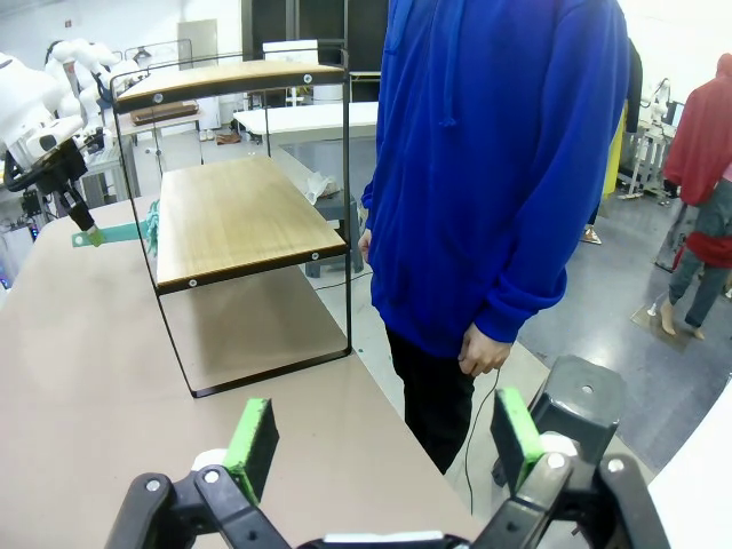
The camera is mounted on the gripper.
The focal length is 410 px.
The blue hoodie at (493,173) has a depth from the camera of 52.3 centimetres.
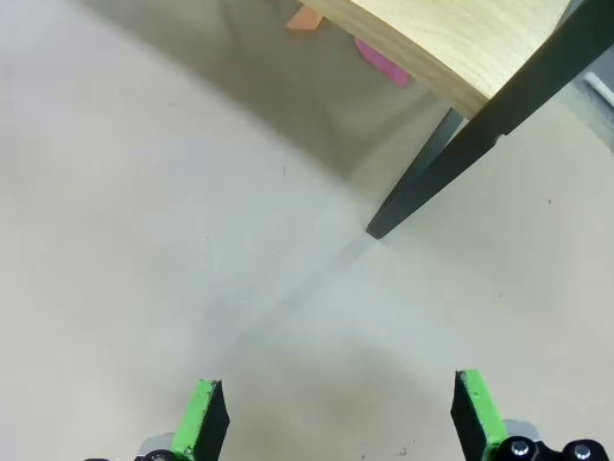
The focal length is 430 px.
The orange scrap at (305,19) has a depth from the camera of 30.2 centimetres.
